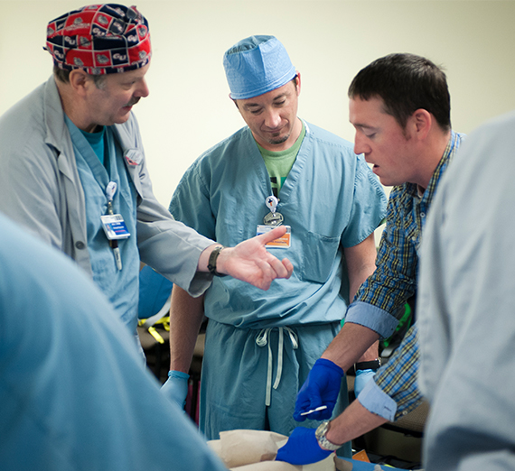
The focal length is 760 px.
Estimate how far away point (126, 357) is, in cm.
102.2
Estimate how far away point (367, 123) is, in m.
1.748
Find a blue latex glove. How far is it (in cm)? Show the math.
Location: (319, 391)
Edges: (301, 421), (332, 363)
Size in the image = √((332 − 301)² + (421 − 363)²) = 66 px
Actual size ≈ 15.5 cm
Distance from the camera = focal length × actual size / size in the image = 760 × 15.5 / 66 = 178.5 cm
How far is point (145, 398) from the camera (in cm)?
102.6
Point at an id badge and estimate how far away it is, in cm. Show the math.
Location: (280, 240)
Edges: (257, 229), (291, 242)
Size in the image = √((291 − 257)² + (242 − 229)²) = 36 px
Actual size ≈ 9.3 cm
Distance from the camera = focal length × actual size / size in the image = 760 × 9.3 / 36 = 196.3 cm
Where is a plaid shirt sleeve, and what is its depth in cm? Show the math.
Location: (391, 269)
Edges: (375, 330), (409, 193)
Size in the image = √((409 − 375)² + (330 − 193)²) = 141 px
Actual size ≈ 33.8 cm
Distance from the camera = focal length × actual size / size in the image = 760 × 33.8 / 141 = 182.2 cm
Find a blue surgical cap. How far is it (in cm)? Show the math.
Location: (257, 67)
Edges: (227, 79), (287, 54)
Size in the image = √((287 − 227)² + (79 − 54)²) = 65 px
Actual size ≈ 17.3 cm
Distance from the camera = focal length × actual size / size in the image = 760 × 17.3 / 65 = 202.3 cm
